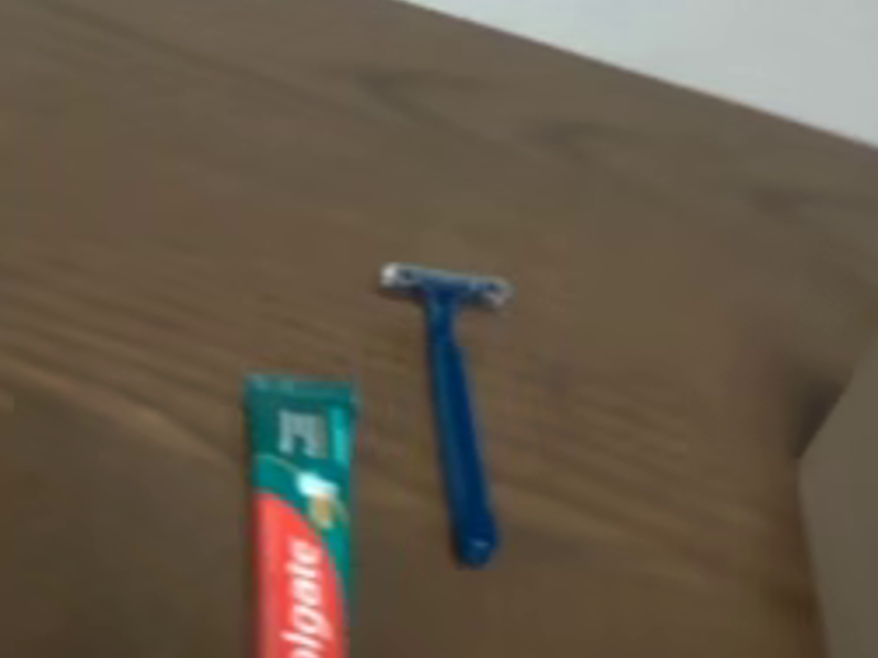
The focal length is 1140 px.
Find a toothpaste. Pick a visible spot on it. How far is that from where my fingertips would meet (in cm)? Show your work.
Where the fingertips would meet: pixel (459, 597), depth ≈ 9.5 cm
Toothpaste: pixel (295, 407), depth ≈ 32.7 cm
Ahead = object depth − fingertip depth = 32.7 − 9.5 = 23.2 cm
Right of the fingertips ≈ -5.0 cm
Down from the fingertips ≈ 2.7 cm
Total distance = √(ahead² + right² + down²) = √(23.2² + (-5.0)² + 2.7²) = 23.9 cm
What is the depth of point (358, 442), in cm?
33.7
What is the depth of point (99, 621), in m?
0.265
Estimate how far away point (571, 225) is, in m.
0.472
